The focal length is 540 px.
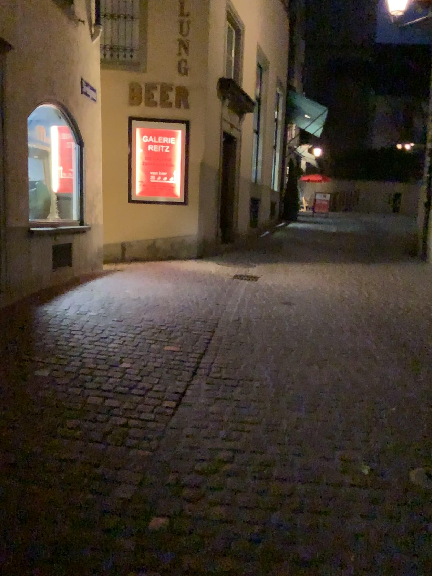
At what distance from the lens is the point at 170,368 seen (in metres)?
3.81

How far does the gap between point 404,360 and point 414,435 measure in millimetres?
1355

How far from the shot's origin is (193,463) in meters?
2.55

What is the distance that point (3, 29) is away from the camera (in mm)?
4692

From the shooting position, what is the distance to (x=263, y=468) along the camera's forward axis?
2.52 meters

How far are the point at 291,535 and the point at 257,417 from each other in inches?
42.4

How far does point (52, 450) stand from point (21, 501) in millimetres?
420

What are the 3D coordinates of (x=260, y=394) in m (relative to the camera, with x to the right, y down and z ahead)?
(0.28, 0.68, 3.44)

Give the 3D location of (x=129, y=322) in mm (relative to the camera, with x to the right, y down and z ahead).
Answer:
(-779, 311, 4875)

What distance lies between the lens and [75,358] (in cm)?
384

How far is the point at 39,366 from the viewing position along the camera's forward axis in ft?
11.9

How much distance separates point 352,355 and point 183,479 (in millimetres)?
2224

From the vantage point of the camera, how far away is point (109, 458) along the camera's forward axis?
8.39ft

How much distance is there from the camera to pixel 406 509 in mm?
2200

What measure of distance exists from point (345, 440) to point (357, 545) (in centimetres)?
86

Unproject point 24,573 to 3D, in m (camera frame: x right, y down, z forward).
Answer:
(-0.63, 0.94, 1.76)

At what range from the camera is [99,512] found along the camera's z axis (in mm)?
2149
